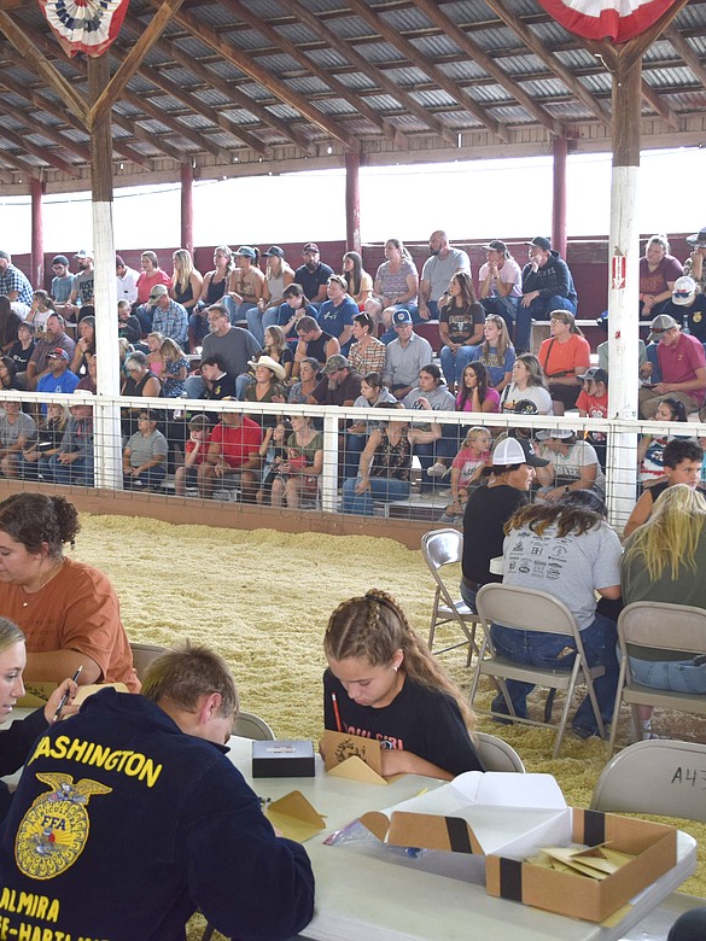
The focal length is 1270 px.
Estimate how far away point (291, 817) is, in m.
2.83
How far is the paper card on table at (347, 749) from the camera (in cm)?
317.8
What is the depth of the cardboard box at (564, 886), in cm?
243.0
